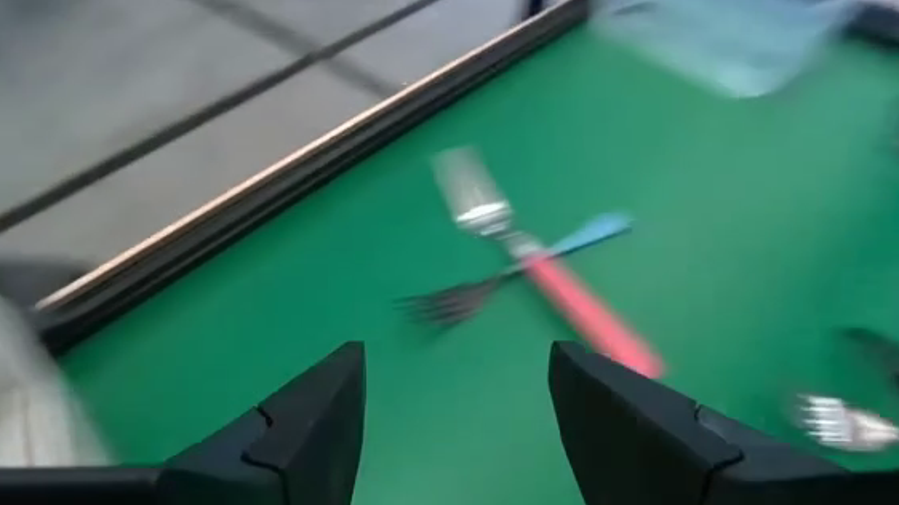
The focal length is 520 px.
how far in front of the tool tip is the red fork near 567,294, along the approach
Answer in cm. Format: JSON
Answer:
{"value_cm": 17.6}
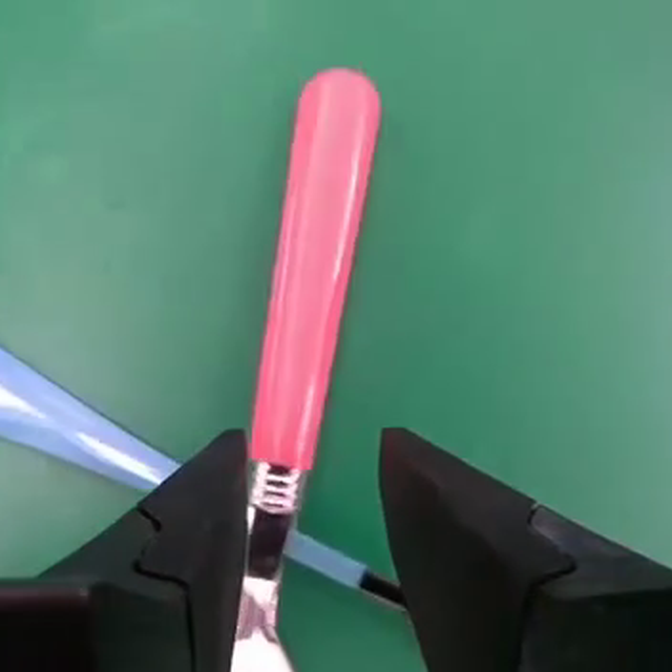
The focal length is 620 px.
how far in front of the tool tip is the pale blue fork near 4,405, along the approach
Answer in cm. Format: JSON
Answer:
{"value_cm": 2.7}
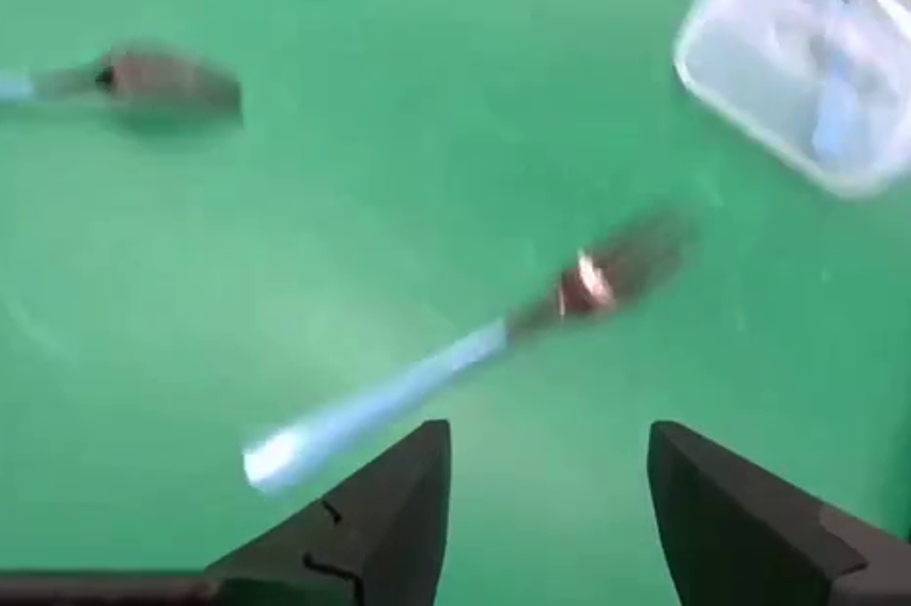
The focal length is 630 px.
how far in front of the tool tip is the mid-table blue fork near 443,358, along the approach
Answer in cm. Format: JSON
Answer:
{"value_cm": 13.9}
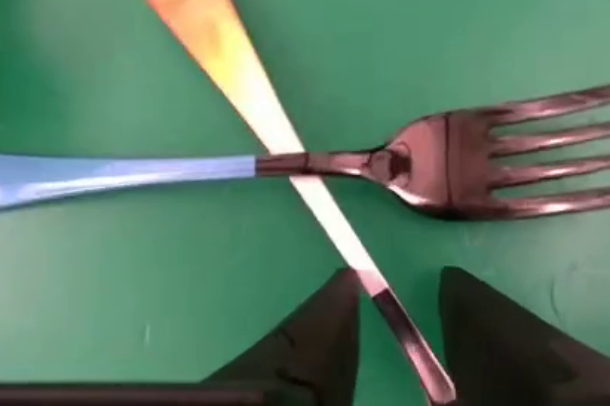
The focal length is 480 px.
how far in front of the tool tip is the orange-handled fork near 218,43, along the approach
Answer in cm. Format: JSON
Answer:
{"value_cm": 1.7}
